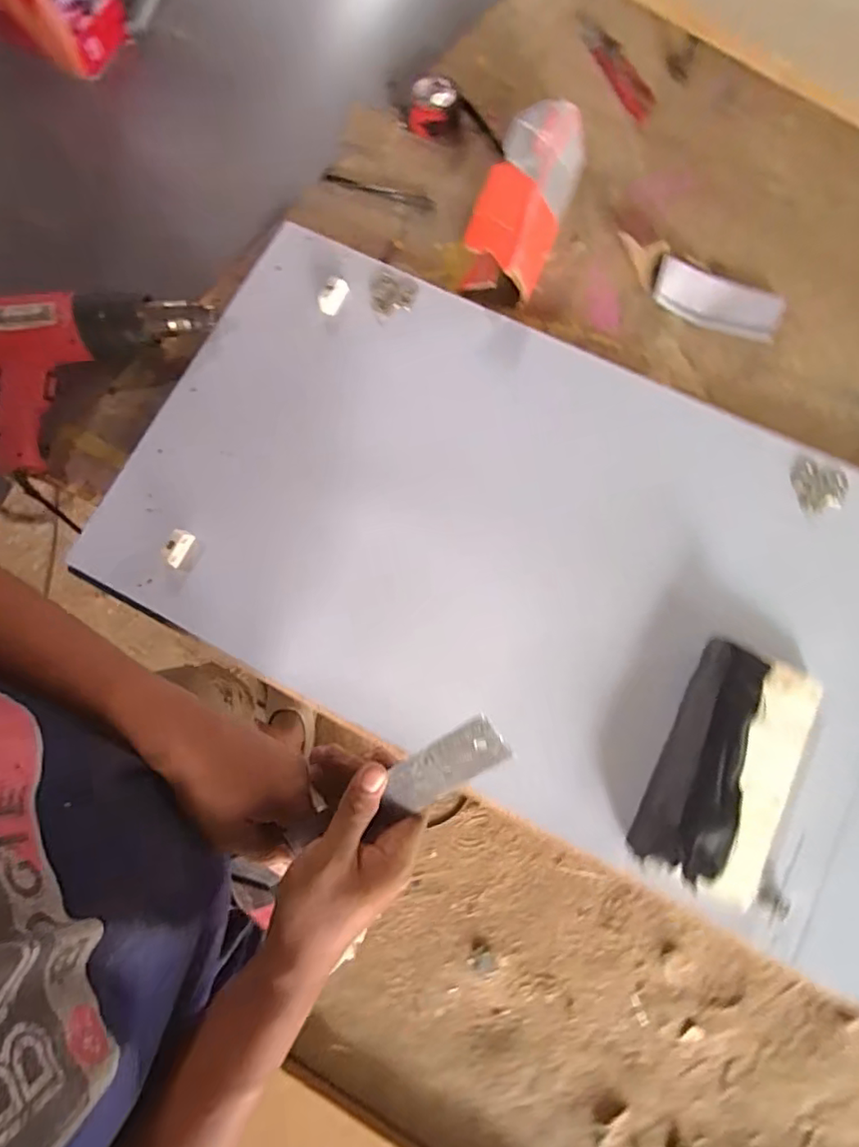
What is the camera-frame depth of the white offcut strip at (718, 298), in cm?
64.9
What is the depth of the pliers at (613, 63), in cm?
71.9
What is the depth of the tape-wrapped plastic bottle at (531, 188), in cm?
63.8
